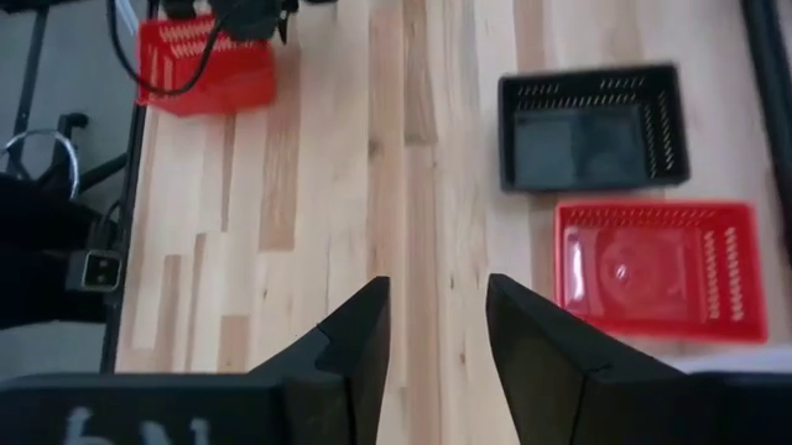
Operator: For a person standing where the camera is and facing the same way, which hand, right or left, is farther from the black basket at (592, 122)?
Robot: left
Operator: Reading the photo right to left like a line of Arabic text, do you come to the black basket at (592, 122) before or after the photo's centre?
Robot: before
